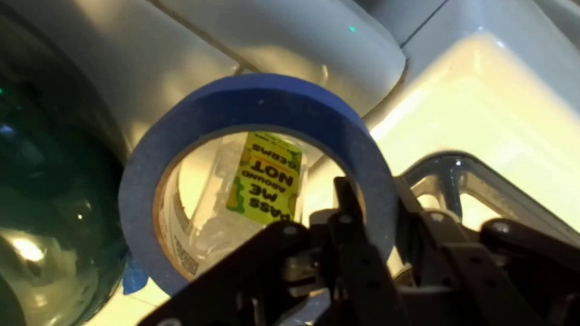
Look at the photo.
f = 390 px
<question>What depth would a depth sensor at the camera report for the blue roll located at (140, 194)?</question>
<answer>5.5 inches</answer>
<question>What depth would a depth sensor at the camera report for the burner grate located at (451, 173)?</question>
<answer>7.8 inches</answer>
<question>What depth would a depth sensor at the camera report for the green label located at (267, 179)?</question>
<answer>6.6 inches</answer>
